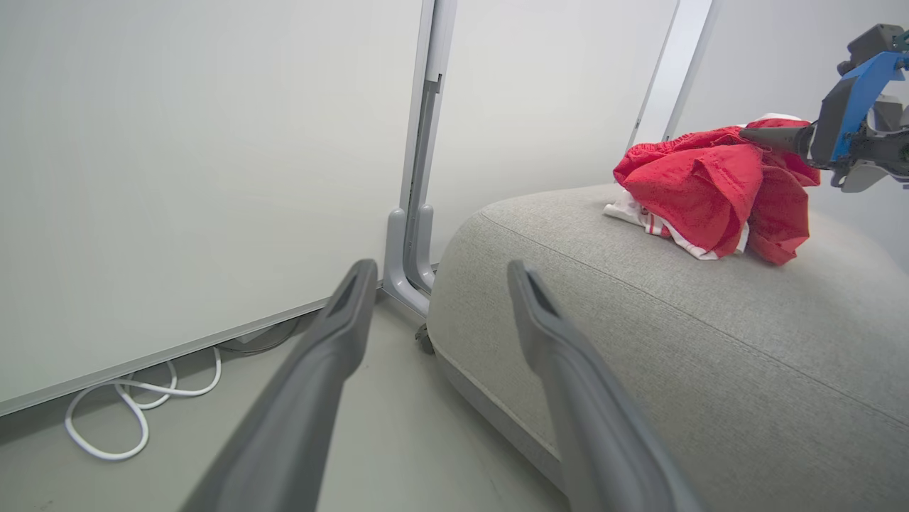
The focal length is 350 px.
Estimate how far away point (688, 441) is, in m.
0.285
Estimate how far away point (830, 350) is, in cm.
25.6
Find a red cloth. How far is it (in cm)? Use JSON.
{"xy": [711, 180], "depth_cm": 34.0}
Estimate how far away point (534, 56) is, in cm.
78.6
